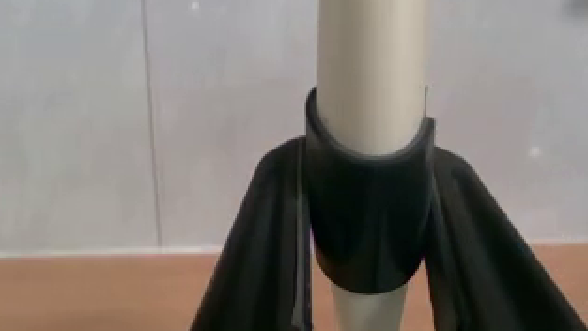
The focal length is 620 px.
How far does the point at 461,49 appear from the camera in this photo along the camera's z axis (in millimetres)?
623

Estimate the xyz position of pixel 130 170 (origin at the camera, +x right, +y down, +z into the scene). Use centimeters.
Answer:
(-17.4, 0.6, 66.0)

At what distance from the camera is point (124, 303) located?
60.7 cm

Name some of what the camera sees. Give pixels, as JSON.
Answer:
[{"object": "black collar", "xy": [367, 205]}]

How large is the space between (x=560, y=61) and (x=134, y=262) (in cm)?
50.7

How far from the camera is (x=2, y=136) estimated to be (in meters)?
0.621

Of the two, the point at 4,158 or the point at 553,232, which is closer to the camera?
the point at 4,158

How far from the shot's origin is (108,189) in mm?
669

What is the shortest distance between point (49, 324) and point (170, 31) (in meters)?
0.297

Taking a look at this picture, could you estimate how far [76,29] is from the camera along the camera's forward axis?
57.0 centimetres

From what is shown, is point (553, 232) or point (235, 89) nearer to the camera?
point (235, 89)

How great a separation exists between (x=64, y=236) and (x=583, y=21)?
1.982ft

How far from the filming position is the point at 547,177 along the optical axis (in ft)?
2.400

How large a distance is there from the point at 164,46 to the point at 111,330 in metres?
0.273

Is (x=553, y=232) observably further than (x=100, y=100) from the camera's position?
Yes

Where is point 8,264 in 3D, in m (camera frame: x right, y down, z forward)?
(-0.296, 0.103, 0.638)

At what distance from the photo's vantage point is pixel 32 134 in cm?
62.3

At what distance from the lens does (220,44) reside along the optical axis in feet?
1.943
